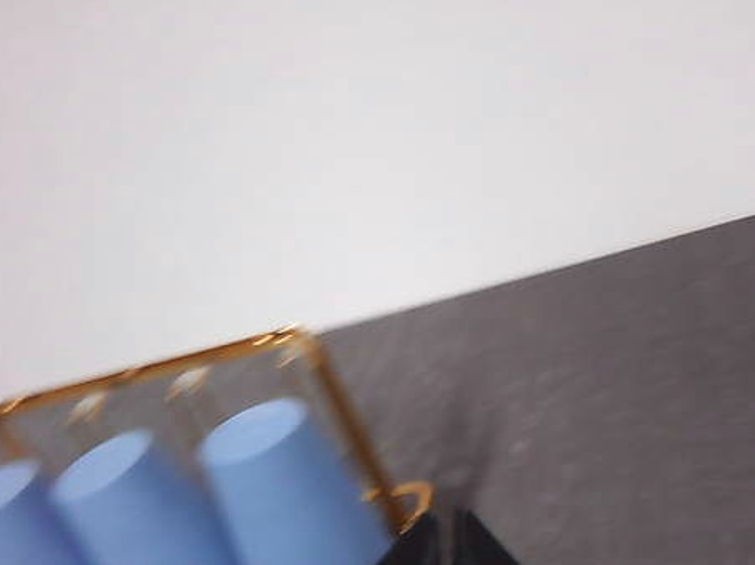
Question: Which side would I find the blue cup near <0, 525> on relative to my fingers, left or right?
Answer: left

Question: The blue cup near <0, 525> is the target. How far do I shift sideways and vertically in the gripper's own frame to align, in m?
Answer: left 0.241 meters, then down 0.164 meters

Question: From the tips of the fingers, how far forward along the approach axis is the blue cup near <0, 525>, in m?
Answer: 0.248 meters

